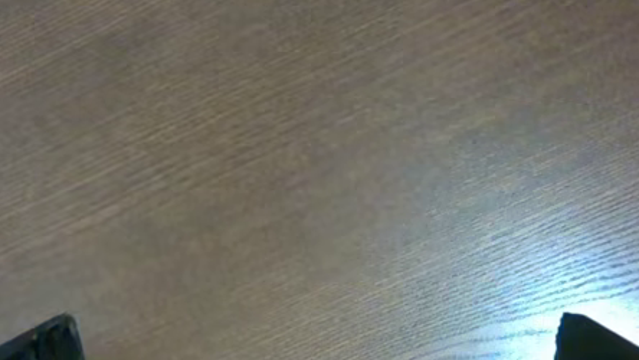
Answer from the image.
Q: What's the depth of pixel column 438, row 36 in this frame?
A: approximately 26.7 cm
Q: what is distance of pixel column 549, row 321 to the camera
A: approximately 28.4 cm
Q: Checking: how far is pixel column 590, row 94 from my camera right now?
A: approximately 27.2 cm
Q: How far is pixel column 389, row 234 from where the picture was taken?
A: approximately 27.8 cm
